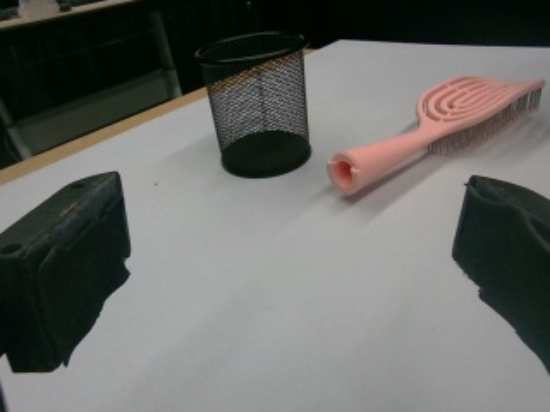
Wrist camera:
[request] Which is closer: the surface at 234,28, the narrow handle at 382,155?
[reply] narrow handle at 382,155
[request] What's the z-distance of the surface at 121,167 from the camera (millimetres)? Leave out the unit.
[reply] 366
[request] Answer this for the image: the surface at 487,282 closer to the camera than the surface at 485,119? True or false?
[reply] True
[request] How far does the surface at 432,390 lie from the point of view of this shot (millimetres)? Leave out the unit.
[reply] 157
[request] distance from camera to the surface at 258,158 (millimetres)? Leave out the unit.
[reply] 308
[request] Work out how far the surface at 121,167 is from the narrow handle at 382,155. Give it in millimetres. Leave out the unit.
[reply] 250
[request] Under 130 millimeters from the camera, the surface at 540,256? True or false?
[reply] True
